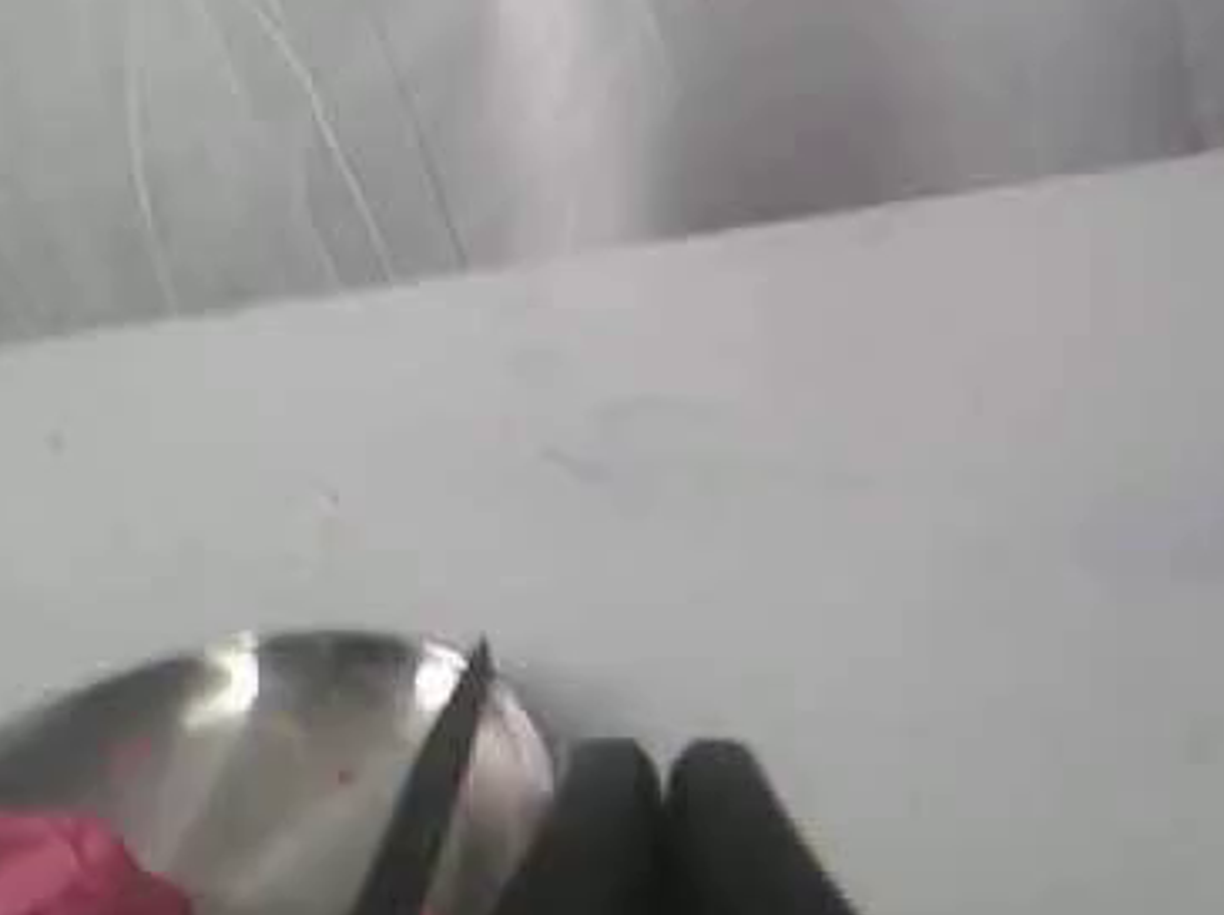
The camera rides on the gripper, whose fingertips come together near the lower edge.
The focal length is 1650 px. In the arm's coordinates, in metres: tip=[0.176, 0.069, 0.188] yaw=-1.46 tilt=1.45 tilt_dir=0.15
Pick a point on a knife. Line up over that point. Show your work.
Knife: pixel (407, 859)
Spot straight below the gripper: below the picture
Offset right in the picture ≈ -0.119 m
Offset up in the picture ≈ 0.262 m
Picture right, in the arm's axes = (cos(yaw), sin(yaw)) = (cos(-1.46), sin(-1.46)) = (0.111, -0.994)
Picture up, in the arm's axes = (-sin(yaw), cos(yaw)) = (0.994, 0.111)
Move = offset right × picture right + offset up × picture up = -0.119 × (0.111, -0.994) + 0.262 × (0.994, 0.111) = (0.247, 0.147) m
New position = tip + move = (0.176, 0.069) + (0.247, 0.147) = (0.423, 0.216) m
Distance to move = √(0.247² + 0.147²) = 0.287 m
Lined up before moving (within 0.02 m)? 0.287 ≥ 0.02, so no
